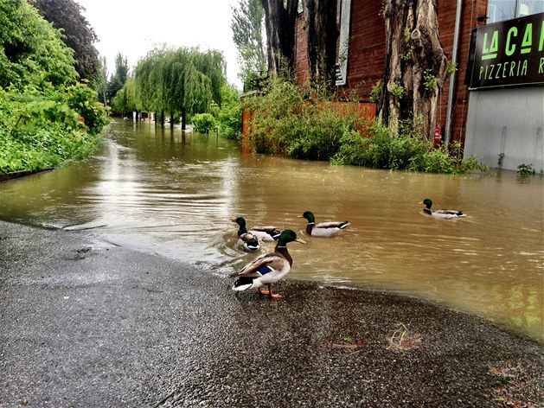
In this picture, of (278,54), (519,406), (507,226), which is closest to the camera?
(519,406)

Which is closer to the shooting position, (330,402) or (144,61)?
(330,402)

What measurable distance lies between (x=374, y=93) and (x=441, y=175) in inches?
236

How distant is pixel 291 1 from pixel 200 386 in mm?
24880

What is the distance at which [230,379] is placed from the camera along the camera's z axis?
310 centimetres

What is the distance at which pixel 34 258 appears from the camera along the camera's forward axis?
5463mm

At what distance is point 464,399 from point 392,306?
151cm

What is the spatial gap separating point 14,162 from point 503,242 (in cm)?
1027

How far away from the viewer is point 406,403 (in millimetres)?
2887

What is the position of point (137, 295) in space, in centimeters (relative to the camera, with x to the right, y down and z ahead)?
(-116, 79, 449)

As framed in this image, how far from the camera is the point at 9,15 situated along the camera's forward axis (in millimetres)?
22350

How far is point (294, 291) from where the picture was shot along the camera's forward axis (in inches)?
187

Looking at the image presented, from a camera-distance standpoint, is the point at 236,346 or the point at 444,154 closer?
the point at 236,346

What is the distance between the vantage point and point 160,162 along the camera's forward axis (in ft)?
54.8

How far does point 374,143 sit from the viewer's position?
16175mm

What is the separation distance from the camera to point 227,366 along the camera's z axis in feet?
10.7

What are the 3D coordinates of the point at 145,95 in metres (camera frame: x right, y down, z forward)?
(-9.83, -8.45, 40.34)

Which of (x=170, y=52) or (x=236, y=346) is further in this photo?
(x=170, y=52)

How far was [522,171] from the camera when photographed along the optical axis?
50.2ft

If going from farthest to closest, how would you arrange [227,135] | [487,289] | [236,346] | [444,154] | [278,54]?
[227,135]
[278,54]
[444,154]
[487,289]
[236,346]

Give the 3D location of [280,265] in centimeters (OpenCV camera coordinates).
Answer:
(8, 55, 457)

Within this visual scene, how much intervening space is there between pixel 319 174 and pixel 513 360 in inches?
436

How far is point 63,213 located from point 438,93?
11.9 m
